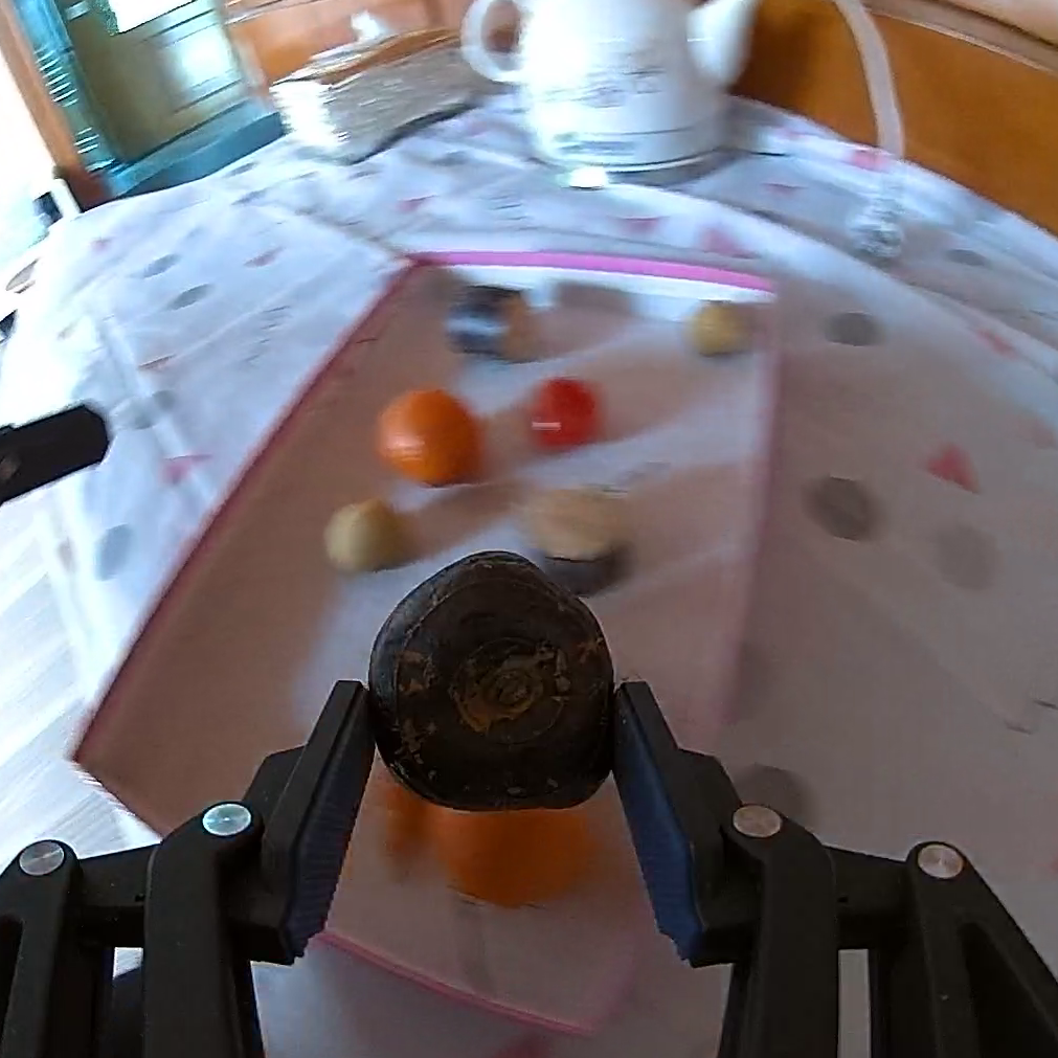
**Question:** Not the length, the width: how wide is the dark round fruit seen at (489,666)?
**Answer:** roughly 4.5 cm

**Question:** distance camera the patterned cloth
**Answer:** roughly 18.2 cm

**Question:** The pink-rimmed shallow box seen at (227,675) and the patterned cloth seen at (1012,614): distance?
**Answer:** roughly 29.9 cm

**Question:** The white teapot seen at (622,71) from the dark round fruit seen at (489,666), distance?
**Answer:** roughly 40.4 cm

